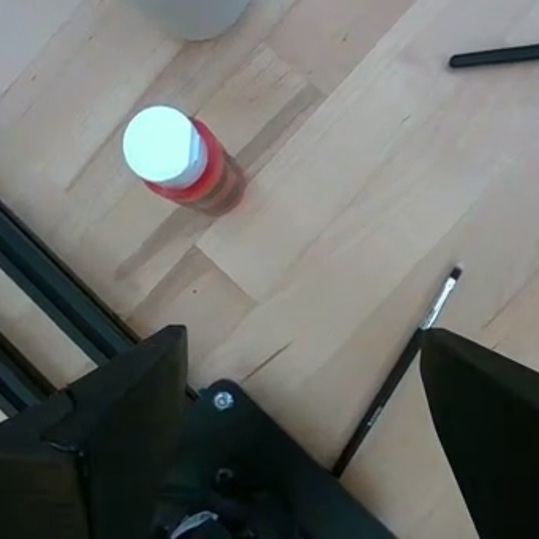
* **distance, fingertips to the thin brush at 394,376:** 17.4 cm
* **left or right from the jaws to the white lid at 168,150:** left
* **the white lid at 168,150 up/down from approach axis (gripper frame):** 3.0 cm up
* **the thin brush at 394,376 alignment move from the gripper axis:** 6.2 cm right / 9.3 cm down
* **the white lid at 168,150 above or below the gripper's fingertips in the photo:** above
